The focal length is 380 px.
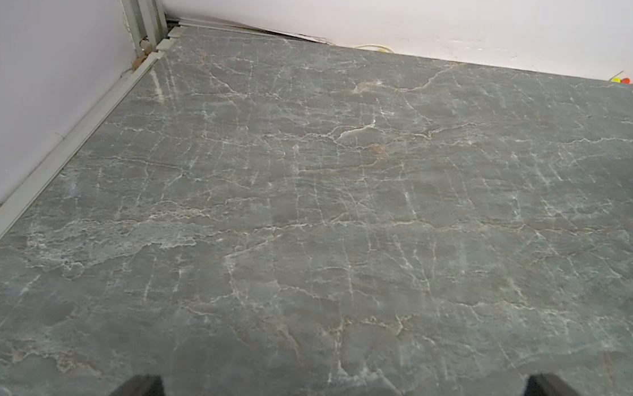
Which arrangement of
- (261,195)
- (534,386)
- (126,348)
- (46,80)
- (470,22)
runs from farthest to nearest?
1. (470,22)
2. (46,80)
3. (261,195)
4. (126,348)
5. (534,386)

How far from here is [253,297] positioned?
217mm

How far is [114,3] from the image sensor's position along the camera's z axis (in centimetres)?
36.6

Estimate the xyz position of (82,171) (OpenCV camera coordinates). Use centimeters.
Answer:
(-16.4, -1.8, 27.7)

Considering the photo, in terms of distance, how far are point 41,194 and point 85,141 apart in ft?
0.174

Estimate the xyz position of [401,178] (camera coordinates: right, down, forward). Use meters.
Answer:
(0.064, -0.014, 0.281)

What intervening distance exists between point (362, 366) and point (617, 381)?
5.13 inches

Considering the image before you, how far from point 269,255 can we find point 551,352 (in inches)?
6.40

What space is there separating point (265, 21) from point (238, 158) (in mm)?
215

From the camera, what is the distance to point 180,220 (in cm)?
24.9

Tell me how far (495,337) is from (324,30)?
1.132ft

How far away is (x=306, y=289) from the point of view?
0.220 m

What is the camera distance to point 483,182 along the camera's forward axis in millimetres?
280

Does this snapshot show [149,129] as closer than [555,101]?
Yes

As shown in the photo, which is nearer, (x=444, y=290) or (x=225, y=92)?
(x=444, y=290)

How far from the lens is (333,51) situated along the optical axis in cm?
40.0

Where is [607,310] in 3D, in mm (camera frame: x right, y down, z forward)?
(169, 61, 216)

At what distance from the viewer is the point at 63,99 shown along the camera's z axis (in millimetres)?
321

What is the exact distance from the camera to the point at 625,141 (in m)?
0.319

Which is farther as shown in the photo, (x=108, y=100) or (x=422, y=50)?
(x=422, y=50)

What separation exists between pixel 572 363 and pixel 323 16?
1.214ft

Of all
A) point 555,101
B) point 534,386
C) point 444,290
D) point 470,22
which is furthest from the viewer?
point 470,22

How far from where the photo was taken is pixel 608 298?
22.1 cm
